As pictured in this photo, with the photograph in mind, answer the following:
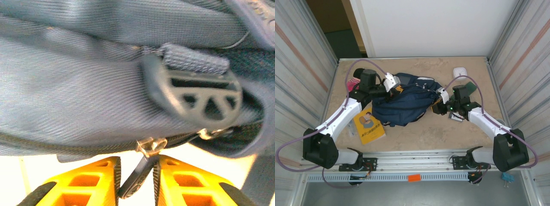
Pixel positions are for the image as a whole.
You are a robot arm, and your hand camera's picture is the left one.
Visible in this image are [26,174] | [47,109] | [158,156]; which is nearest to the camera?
[47,109]

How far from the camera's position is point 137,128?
0.207 feet

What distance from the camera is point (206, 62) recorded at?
68 millimetres

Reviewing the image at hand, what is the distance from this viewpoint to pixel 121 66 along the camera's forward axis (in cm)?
6.7

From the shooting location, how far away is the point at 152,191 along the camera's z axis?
208 millimetres

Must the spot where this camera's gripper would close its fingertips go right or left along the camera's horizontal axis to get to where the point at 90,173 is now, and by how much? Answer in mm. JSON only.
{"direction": "left", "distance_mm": 20}

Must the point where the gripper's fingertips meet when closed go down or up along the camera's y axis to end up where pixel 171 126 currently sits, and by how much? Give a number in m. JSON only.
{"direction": "up", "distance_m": 0.025}

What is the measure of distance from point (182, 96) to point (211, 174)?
0.115ft

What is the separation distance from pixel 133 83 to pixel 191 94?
22 mm

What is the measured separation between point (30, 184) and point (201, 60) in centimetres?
35.0

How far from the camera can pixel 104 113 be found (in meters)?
0.06

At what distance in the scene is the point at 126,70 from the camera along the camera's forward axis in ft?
0.22

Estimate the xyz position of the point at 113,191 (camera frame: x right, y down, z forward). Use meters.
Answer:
(-0.009, 0.033, 0.062)

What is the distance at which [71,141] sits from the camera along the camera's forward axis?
60mm

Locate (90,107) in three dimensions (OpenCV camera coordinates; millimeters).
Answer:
(-16, 2, 60)

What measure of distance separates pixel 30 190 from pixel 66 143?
30.8 cm

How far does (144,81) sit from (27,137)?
46 millimetres

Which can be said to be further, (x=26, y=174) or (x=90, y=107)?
(x=26, y=174)

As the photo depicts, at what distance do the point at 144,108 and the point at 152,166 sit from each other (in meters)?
0.03

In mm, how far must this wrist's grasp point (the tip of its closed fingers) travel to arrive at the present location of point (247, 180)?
143

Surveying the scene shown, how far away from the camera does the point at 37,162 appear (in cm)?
30.9

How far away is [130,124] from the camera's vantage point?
0.06 metres

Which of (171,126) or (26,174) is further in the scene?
(26,174)

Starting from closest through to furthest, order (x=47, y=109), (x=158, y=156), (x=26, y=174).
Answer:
1. (x=47, y=109)
2. (x=158, y=156)
3. (x=26, y=174)

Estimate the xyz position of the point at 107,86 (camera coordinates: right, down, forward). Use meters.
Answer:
(-0.011, -0.006, 0.062)

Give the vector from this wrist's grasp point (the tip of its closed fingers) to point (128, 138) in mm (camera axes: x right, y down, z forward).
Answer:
(-4, -20, -28)

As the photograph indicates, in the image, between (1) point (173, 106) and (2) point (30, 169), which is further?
(2) point (30, 169)
